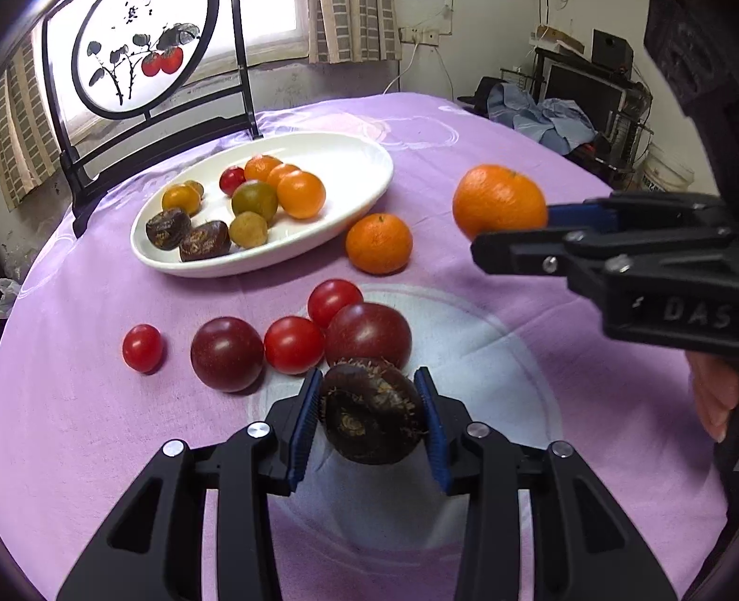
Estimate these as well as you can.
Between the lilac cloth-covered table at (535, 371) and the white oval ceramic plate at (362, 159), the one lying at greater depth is the white oval ceramic plate.
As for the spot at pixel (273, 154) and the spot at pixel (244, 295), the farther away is the spot at pixel (273, 154).
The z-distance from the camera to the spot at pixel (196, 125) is 34.9 cm.
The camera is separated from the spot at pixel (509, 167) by 31.3 cm.
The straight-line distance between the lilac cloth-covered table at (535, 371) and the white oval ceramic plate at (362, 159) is 25.3 cm.
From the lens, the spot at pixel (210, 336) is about 12.3 cm away.
